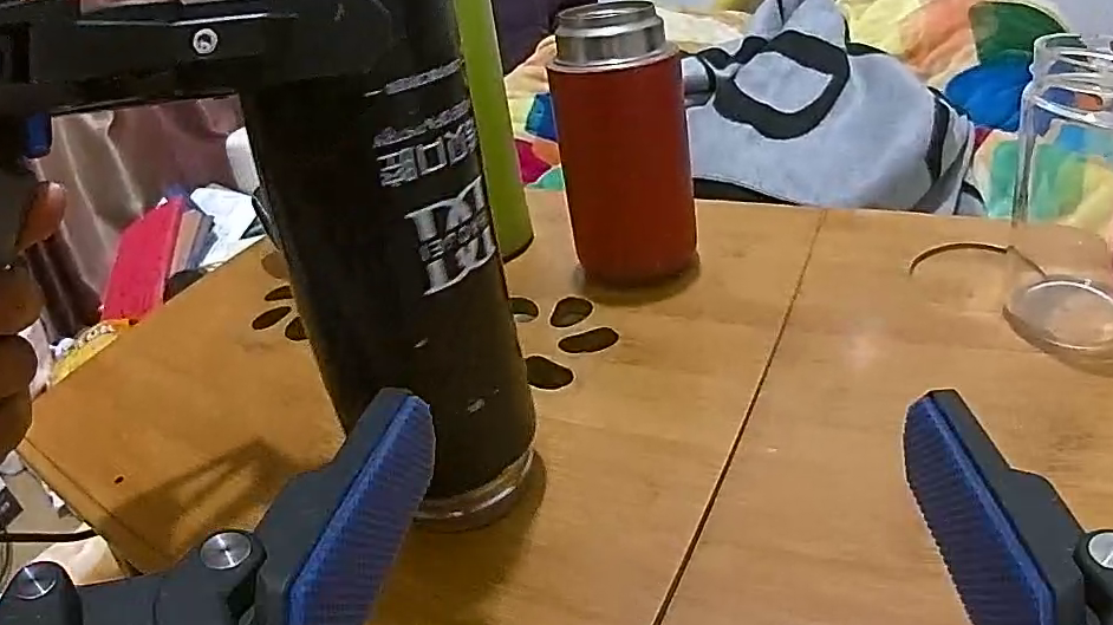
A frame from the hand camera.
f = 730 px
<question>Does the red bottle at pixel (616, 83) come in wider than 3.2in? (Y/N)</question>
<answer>N</answer>
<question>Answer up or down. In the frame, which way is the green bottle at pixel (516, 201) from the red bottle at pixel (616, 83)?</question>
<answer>down</answer>
